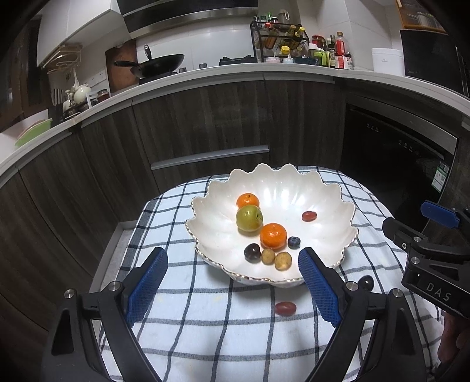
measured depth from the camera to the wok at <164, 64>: 695 millimeters
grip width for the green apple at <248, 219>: 46 millimeters
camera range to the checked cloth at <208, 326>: 198 millimeters
